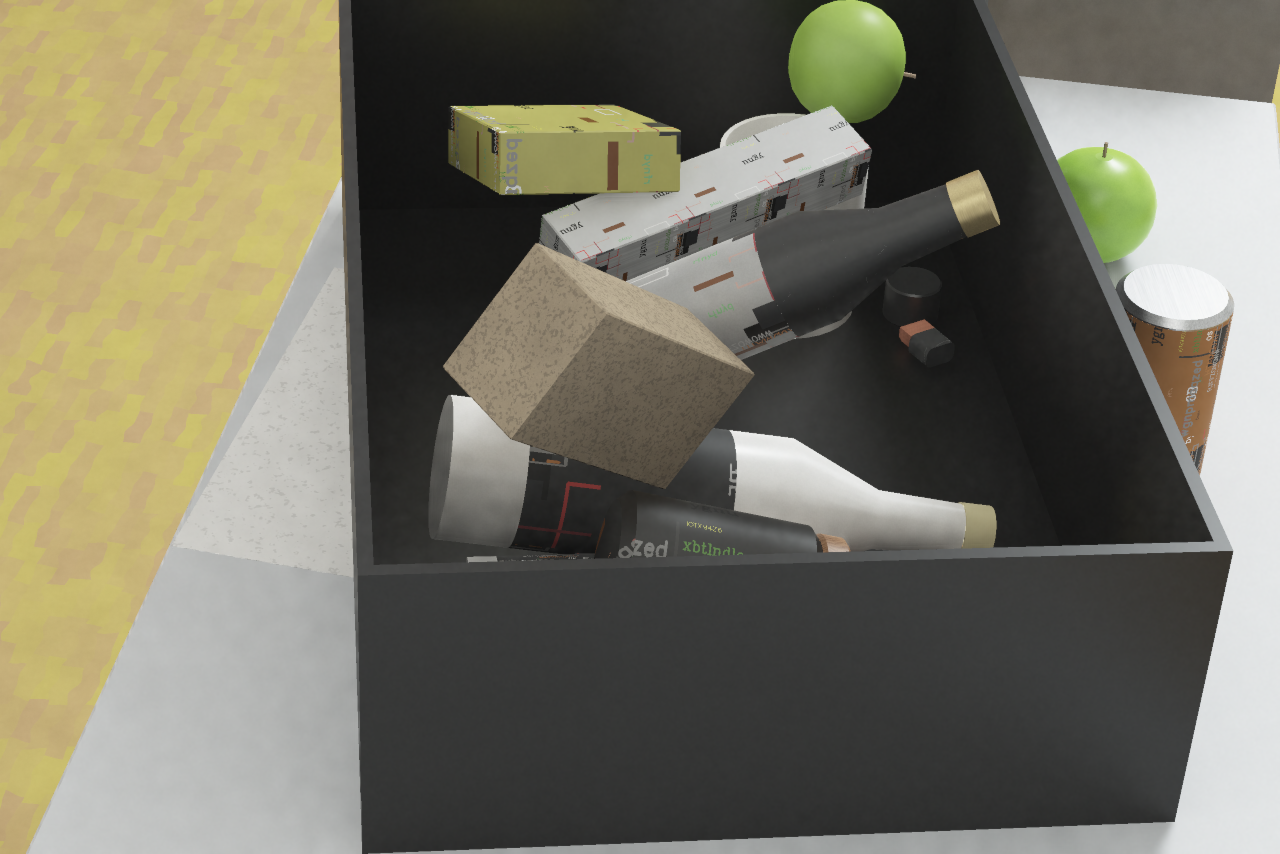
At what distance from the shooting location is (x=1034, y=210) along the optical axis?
1573mm

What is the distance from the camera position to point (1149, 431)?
136.1 centimetres

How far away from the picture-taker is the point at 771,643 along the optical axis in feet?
4.14

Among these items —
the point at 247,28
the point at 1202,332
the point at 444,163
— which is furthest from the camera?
the point at 247,28

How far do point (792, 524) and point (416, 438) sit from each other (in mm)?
309

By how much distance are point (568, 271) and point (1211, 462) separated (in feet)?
1.66

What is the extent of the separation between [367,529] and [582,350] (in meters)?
0.13

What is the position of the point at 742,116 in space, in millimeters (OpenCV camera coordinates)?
(67, -201, 1781)

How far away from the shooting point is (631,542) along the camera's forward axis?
1319mm

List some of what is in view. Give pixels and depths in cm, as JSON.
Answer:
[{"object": "cylinder", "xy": [912, 296], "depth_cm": 169.2}, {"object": "box", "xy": [715, 197], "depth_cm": 156.1}]

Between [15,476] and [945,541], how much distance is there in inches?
63.04

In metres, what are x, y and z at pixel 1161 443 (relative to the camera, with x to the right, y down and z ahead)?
(0.255, 0.008, 1.341)

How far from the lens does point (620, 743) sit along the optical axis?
1.29 metres

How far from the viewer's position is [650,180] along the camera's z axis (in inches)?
61.20

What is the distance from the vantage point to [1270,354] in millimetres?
1707

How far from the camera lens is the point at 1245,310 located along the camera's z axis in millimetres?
1748

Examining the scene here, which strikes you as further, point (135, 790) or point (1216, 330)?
point (1216, 330)

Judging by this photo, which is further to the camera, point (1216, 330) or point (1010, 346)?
point (1010, 346)
